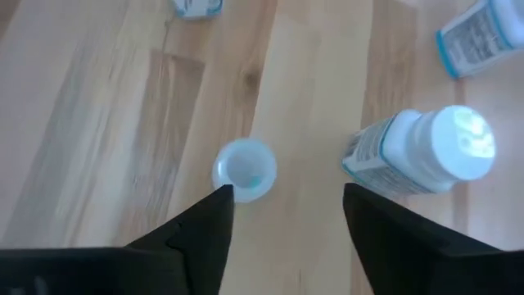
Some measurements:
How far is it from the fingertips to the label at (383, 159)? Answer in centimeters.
8.0 cm.

